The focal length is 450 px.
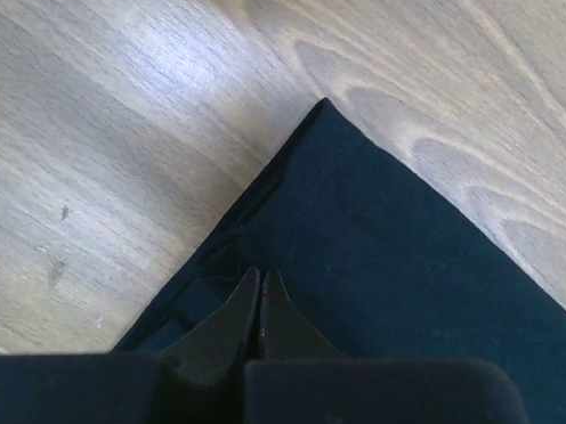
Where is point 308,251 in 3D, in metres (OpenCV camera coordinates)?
(0.011, 0.017, 0.187)

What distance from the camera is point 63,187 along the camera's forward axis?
17.1cm

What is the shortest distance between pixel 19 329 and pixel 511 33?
9.27 inches

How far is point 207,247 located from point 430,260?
3.80 inches

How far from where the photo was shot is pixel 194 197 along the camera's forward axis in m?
0.179

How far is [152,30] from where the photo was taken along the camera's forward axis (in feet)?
0.543

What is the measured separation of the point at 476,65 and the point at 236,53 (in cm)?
9.8

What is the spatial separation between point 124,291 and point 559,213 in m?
0.195

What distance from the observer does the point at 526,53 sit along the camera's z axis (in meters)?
0.187

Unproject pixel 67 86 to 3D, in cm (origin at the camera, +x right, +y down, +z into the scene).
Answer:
(-8.0, -4.7, 16.5)

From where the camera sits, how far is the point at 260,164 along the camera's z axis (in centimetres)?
18.0

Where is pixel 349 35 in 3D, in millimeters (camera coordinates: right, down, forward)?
(26, -69, 176)

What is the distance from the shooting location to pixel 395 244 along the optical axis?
0.191 m

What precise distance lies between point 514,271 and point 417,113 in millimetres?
86

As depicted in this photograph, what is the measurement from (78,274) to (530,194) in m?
0.197

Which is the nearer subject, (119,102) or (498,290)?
(119,102)

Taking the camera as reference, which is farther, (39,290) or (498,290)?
(498,290)

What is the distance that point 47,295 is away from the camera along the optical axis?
0.178 m

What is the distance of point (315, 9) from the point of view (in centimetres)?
17.2

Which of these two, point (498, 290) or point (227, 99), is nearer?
point (227, 99)

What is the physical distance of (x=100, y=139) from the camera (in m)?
0.170
